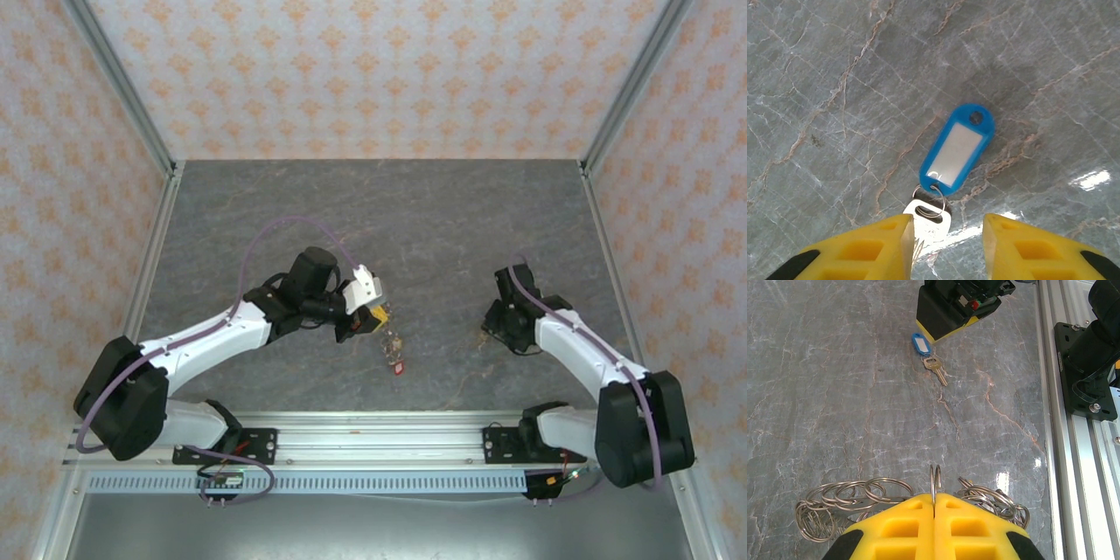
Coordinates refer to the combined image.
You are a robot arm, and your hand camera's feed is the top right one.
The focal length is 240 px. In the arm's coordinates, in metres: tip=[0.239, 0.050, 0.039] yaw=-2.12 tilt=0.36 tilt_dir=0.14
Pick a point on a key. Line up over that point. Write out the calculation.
Key: at (927, 215)
Going straight down, the gripper lands at: (962, 195)
Offset right in the picture ≈ -0.017 m
Offset up in the picture ≈ -0.012 m
Picture right, in the arm's axes = (cos(yaw), sin(yaw)) = (cos(-2.12), sin(-2.12)) = (-0.522, -0.853)
Picture up, in the arm's axes = (-sin(yaw), cos(yaw)) = (0.853, -0.522)
Move = offset right · picture right + offset up · picture up = -0.017 · (-0.522, -0.853) + (-0.012) · (0.853, -0.522) = (-0.001, 0.021) m
Target = tip + move = (0.239, 0.050) + (-0.001, 0.021) = (0.238, 0.071) m
Length of the move = √((-0.001)² + 0.021²) = 0.021 m
Already lined up (within 0.02 m)? 0.021 ≥ 0.02, so no
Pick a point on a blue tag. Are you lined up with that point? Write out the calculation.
Blue tag: at (957, 146)
Going straight down, the gripper lands at: (962, 195)
Offset right in the picture ≈ -0.001 m
Offset up in the picture ≈ 0.025 m
Picture right, in the arm's axes = (cos(yaw), sin(yaw)) = (cos(-2.12), sin(-2.12)) = (-0.522, -0.853)
Picture up, in the arm's axes = (-sin(yaw), cos(yaw)) = (0.853, -0.522)
Move = offset right · picture right + offset up · picture up = -0.001 · (-0.522, -0.853) + 0.025 · (0.853, -0.522) = (0.022, -0.012) m
Target = tip + move = (0.239, 0.050) + (0.022, -0.012) = (0.261, 0.038) m
Length of the move = √(0.022² + (-0.012)²) = 0.025 m
Lined up (within 0.02 m)? 0.025 ≥ 0.02, so no
